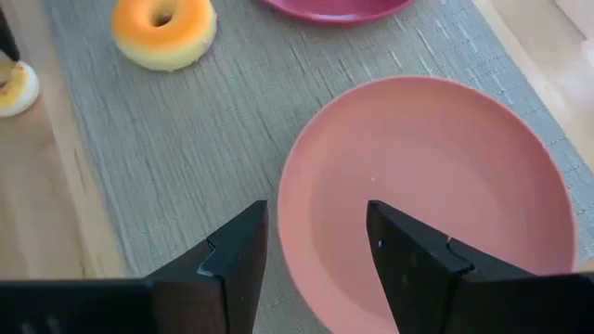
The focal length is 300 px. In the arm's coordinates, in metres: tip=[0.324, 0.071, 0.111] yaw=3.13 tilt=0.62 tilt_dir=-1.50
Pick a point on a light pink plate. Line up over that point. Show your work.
Light pink plate: pixel (436, 196)
Where the gripper would land: (319, 230)
Gap right in the picture ~ 0.089 m
Gap up in the picture ~ 0.026 m
Picture right, in the arm's axes = (cos(yaw), sin(yaw)) = (cos(3.13), sin(3.13)) = (-1.000, 0.012)
Picture up, in the arm's axes = (-sin(yaw), cos(yaw)) = (-0.012, -1.000)
Move = gap right * picture right + gap up * picture up = 0.089 * (-1.000, 0.012) + 0.026 * (-0.012, -1.000) = (-0.089, -0.025) m
Goal = tip + move = (0.324, 0.071) + (-0.089, -0.025) = (0.235, 0.046) m
Length of the move = sqrt((-0.089)**2 + (-0.025)**2) = 0.092 m
Lined up already (within 0.02 m)? 0.092 >= 0.02, so no
